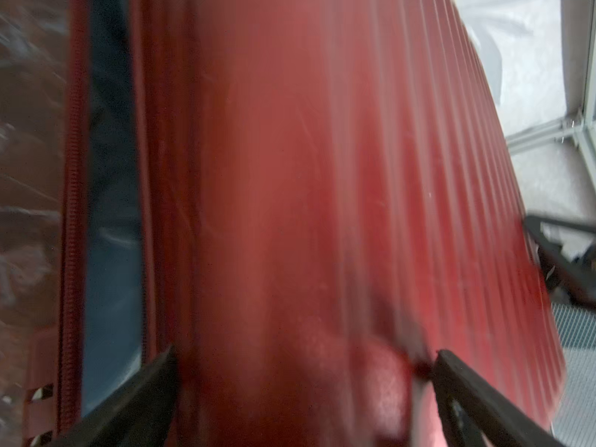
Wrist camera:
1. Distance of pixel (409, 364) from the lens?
roughly 0.098 m
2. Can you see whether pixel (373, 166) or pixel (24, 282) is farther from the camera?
pixel (24, 282)
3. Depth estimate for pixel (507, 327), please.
roughly 0.172 m
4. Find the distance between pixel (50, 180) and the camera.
roughly 0.199 m
